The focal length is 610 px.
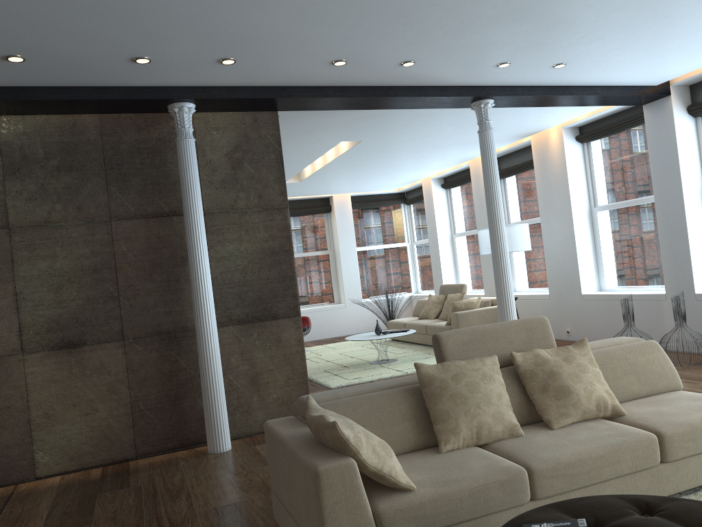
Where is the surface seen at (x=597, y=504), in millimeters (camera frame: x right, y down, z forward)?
(942, 918, 2323)

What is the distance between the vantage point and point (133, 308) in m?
5.11

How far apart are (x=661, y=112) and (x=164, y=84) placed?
542 cm

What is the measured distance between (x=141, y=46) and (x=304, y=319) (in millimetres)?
7527

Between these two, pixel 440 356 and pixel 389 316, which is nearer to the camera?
pixel 440 356

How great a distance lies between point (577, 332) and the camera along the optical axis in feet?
28.1

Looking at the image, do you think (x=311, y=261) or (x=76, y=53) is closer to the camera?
(x=76, y=53)

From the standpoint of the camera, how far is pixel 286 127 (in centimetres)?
667

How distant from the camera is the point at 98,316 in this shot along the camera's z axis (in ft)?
16.4

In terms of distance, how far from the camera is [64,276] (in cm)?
494

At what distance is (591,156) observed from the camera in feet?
27.7

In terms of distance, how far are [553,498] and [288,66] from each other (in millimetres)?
3557

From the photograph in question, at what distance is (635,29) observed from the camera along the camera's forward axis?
480 centimetres

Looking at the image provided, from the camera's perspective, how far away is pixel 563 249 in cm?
865

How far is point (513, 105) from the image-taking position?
6.39 meters

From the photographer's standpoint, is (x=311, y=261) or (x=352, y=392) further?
(x=311, y=261)

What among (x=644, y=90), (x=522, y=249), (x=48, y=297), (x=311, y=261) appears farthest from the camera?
(x=311, y=261)

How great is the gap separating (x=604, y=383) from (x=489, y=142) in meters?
3.21

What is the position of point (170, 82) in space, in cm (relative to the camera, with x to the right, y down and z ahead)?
(-142, -143, 479)

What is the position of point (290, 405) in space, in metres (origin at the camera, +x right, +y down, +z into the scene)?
(-0.55, 1.29, 5.52)

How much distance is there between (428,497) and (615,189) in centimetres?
669

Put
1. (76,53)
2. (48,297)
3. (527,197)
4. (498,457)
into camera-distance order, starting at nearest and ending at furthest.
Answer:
(498,457) < (76,53) < (48,297) < (527,197)

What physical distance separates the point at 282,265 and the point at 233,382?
1132mm
